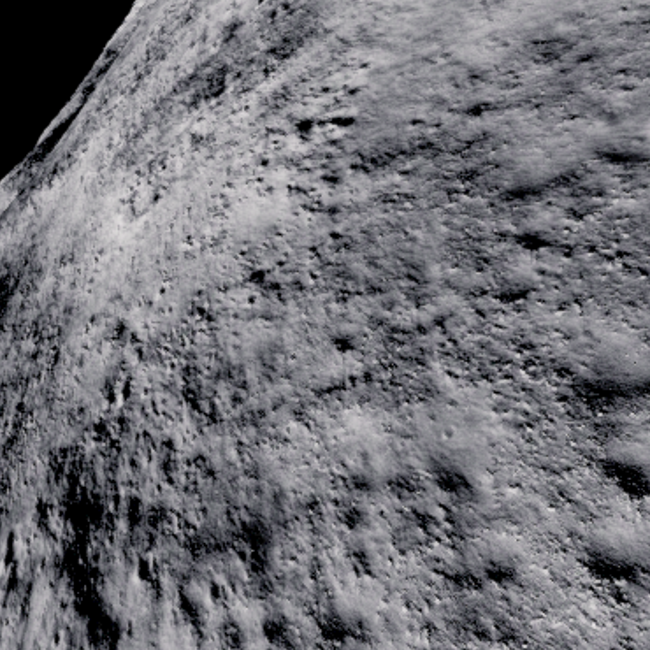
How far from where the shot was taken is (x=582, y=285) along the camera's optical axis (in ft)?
27.4

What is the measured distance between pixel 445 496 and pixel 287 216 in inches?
372

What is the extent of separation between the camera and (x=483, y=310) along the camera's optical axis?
937 centimetres

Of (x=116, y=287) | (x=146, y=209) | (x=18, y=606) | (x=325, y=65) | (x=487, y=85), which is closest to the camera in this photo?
(x=487, y=85)

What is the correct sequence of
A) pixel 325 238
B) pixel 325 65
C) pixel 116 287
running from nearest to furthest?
pixel 325 238, pixel 325 65, pixel 116 287

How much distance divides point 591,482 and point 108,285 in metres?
22.8

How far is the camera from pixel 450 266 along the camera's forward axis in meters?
10.3

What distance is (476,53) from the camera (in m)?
12.8

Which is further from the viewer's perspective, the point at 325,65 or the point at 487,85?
the point at 325,65

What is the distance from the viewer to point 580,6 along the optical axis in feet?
36.5

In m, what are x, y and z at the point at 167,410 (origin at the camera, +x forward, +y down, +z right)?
(15.25, 2.22, -4.20)

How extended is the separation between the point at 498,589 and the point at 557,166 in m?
6.85

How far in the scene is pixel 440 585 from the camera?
781 cm

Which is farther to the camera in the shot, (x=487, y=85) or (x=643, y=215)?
(x=487, y=85)

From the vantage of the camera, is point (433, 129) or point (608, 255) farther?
point (433, 129)

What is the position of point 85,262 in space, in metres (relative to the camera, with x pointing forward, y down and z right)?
(31.44, -3.58, -13.41)

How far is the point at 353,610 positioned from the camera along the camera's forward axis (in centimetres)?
855

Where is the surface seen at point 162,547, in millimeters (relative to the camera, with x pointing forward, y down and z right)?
(12482, 4742, -3501)

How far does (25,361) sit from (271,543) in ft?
79.6

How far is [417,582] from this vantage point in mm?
8058

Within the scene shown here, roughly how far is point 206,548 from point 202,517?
73 cm

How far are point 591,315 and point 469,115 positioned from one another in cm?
598

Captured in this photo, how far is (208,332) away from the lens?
15637 millimetres
